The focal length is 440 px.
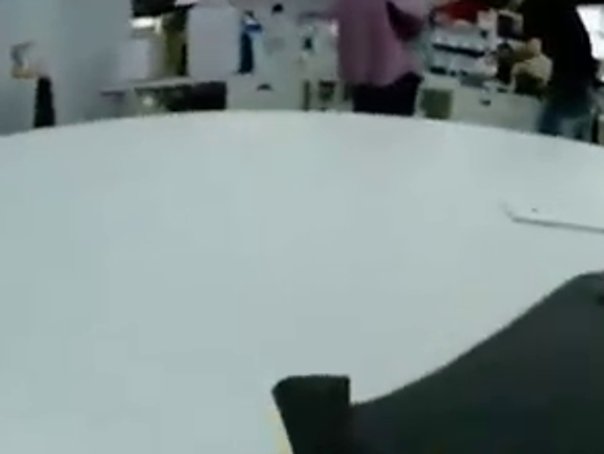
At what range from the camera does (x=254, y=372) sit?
0.214m

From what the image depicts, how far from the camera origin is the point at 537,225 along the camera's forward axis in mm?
406

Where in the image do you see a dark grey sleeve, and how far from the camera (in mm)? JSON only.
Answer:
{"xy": [518, 411], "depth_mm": 178}

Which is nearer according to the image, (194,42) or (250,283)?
(250,283)

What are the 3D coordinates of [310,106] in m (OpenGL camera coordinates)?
(0.042, 0.648, -2.289)

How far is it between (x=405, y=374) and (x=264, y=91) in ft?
7.018

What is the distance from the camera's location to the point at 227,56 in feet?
7.201

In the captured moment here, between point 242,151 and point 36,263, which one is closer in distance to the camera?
point 36,263

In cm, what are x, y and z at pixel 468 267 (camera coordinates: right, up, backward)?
(12.9, -2.8, -32.1)

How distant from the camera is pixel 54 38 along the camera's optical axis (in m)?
2.038

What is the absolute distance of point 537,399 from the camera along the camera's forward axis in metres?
0.185

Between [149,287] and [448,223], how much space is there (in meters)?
0.270

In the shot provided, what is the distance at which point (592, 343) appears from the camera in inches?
8.78

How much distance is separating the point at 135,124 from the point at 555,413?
3.138 ft

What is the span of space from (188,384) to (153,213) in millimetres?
247

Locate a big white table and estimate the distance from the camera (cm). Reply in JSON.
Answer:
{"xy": [46, 287], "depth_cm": 29.1}

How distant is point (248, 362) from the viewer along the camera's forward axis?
22.2cm

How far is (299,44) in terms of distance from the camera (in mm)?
2192

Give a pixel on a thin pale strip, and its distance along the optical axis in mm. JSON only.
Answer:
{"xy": [563, 223], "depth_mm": 416}

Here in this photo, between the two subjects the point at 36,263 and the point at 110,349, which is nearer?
the point at 110,349
